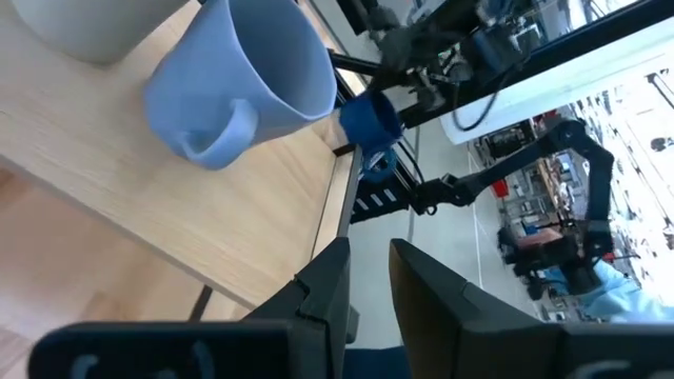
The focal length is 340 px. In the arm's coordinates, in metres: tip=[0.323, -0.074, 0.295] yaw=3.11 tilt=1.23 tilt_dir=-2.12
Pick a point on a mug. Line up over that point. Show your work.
Mug: pixel (242, 85)
Where the gripper would land: (28, 351)
Error right in the image ≈ -0.029 m (measured in the arm's xy plane; from this camera angle, the point appears right of the landing spot)
Error up in the image ≈ 0.093 m
Image right, in the arm's axes = (cos(yaw), sin(yaw)) = (cos(3.11), sin(3.11)) = (-1.000, 0.032)
Image up, in the arm's axes = (-sin(yaw), cos(yaw)) = (-0.032, -1.000)
Move = error right * image right + error up * image up = -0.029 * (-1.000, 0.032) + 0.093 * (-0.032, -1.000) = (0.026, -0.094) m
New position = tip + move = (0.323, -0.074) + (0.026, -0.094) = (0.349, -0.168) m
Distance to move = sqrt(0.026^2 + (-0.094)^2) = 0.098 m
Lined up to begin with (within 0.02 m)? 0.098 >= 0.02, so no
